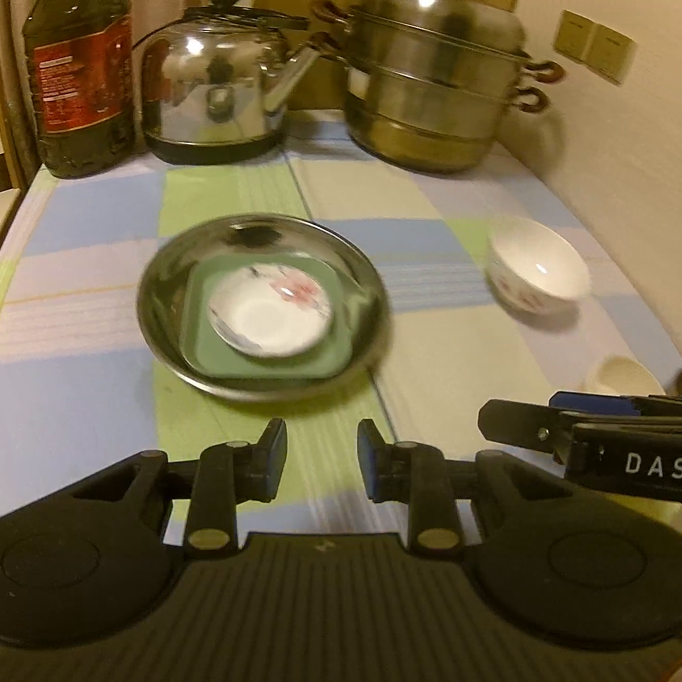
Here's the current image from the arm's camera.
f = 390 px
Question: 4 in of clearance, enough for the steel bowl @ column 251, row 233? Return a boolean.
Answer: False

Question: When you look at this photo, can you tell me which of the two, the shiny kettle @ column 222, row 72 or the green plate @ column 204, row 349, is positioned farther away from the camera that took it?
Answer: The farther one is the shiny kettle.

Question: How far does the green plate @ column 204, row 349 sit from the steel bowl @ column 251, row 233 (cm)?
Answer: It's about 13.4 cm.

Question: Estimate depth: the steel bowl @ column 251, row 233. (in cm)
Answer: The depth is 38.3 cm.

